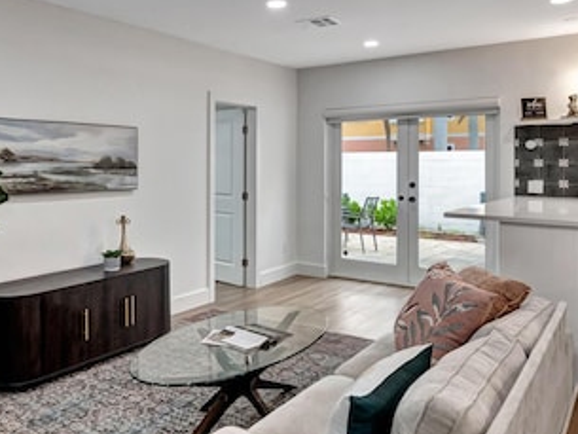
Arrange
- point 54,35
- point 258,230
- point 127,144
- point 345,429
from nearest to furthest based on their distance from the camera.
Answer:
point 345,429 < point 54,35 < point 127,144 < point 258,230

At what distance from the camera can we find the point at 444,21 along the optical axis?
4.84 meters

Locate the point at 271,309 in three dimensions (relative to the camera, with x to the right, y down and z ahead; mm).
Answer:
(-144, 612, 3765)

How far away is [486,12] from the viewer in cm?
460

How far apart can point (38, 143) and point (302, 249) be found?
407 centimetres

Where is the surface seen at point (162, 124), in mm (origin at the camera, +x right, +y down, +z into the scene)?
(-1182, -858, 4844)

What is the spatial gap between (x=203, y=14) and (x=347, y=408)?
3477 mm

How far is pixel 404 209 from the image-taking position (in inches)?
262

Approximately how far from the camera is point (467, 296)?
8.33 ft

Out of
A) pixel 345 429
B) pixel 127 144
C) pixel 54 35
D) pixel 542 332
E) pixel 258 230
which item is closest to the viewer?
pixel 345 429

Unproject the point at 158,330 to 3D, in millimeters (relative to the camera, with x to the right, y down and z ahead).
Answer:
(-1073, 908, 4360)

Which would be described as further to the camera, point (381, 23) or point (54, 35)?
point (381, 23)

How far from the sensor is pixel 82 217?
4.10m

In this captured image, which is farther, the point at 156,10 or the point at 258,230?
the point at 258,230

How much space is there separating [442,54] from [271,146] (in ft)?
6.87

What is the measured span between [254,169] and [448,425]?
195 inches

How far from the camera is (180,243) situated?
5166 mm

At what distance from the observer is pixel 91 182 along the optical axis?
4.14 metres

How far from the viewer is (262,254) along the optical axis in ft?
21.2

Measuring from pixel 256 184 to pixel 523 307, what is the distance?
3934 millimetres

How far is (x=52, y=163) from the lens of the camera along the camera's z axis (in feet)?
12.5

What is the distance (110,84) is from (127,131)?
0.42 m
